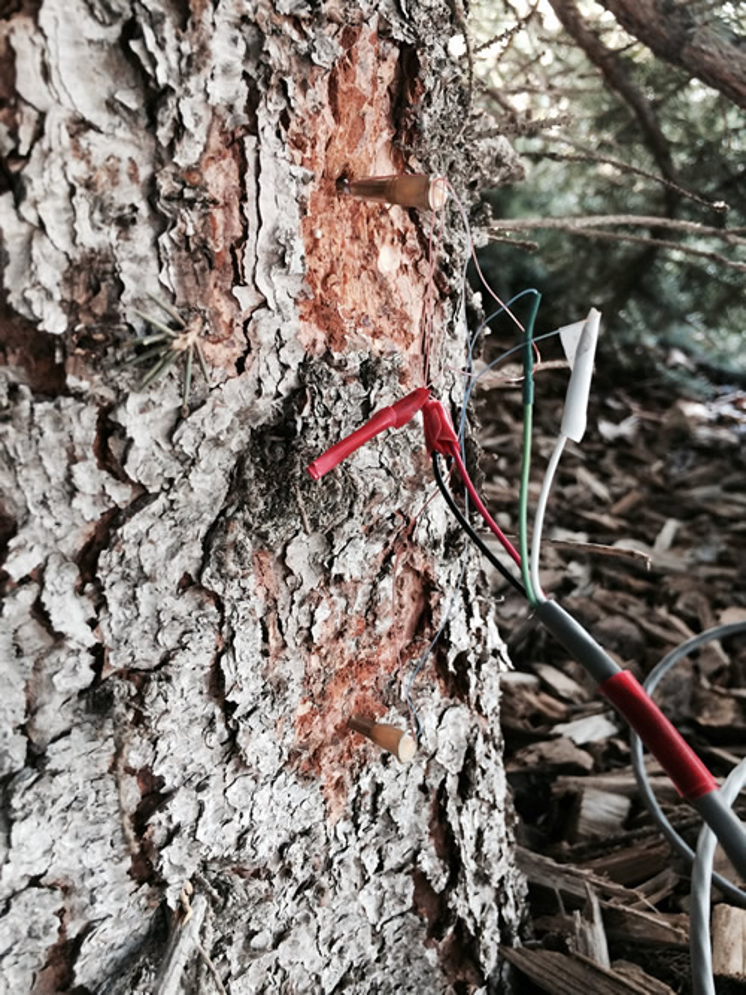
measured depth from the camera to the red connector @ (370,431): 0.28 m
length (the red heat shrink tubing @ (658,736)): 0.03 m
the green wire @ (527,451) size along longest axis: 0.07 m
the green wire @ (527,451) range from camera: 0.28 m
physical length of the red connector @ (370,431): 0.03 m
